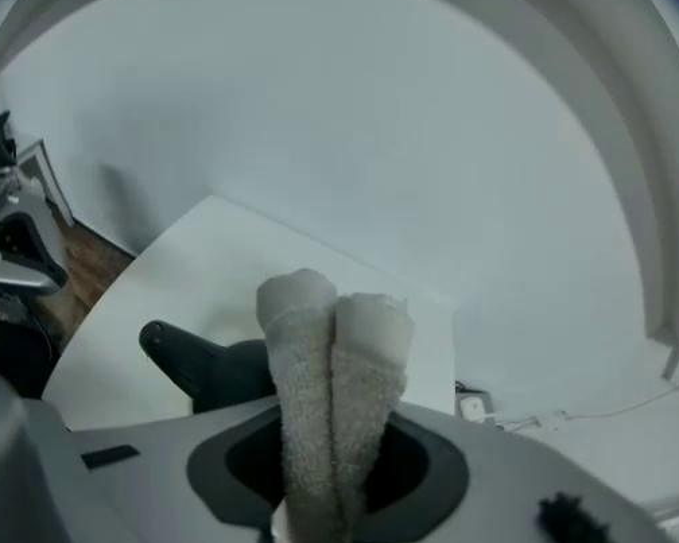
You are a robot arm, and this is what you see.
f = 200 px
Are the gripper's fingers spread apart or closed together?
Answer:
The gripper's fingers are closed together.
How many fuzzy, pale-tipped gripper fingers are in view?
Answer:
There are two fuzzy, pale-tipped gripper fingers.
How far does the point at (267, 119) sit from the spot seen at (329, 380)? Reply in plain English.
Answer:
Roughly 46.3 cm.
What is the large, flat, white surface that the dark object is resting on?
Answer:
A white tabletop
Work out which of the point at (434, 117) and the point at (380, 220) is closer to the camera. Reply in plain English.
Answer:
The point at (434, 117) is the nearer one.
